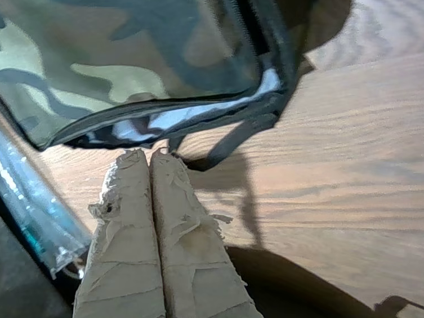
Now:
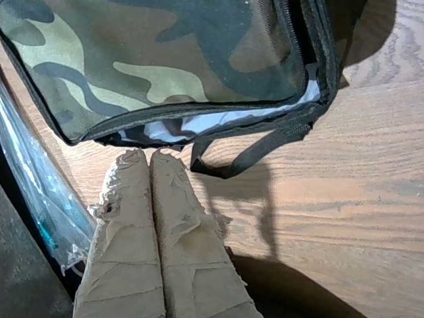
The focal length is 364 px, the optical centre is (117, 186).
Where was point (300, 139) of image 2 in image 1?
[272, 126]
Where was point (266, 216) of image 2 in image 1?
[247, 205]
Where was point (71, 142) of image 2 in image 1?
[39, 148]
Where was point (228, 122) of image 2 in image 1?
[194, 117]
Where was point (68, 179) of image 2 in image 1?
[50, 182]
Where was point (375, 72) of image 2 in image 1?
[340, 54]
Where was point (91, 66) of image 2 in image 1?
[50, 69]
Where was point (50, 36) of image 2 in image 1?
[6, 42]
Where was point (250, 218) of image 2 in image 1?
[231, 208]
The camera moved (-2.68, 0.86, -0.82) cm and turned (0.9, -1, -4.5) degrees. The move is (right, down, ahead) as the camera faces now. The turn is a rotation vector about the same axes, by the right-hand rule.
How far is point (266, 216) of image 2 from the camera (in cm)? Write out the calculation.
Same point in image 1: (247, 205)
Lens distortion: small
With the camera's turn undone = (247, 205) rotated by (-0.9, 1, 4.5) degrees = (252, 221)
Shift in x = 252 - 266 = -14 px
Pixels from centre = 252 - 117 = 135 px
Depth = (focal length * move right - pixels from centre * move ahead) / shift = (364 * (-2.68) - 135 * (-0.82)) / (-14) = (-975.52 - (-110.7)) / (-14) = -864.82 / (-14) = 61.8 cm
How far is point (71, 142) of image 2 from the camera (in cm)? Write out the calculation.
Same point in image 1: (39, 148)
Lens distortion: small
With the camera's turn undone = (39, 148) rotated by (-0.9, 1, 4.5) degrees = (49, 148)
Shift in x = 49 - 71 = -22 px
Pixels from centre = 49 - 117 = -68 px
Depth = (focal length * move right - pixels from centre * move ahead) / shift = (364 * (-2.68) - (-68) * (-0.82)) / (-22) = (-975.52 - 55.76) / (-22) = -1031.28 / (-22) = 46.9 cm
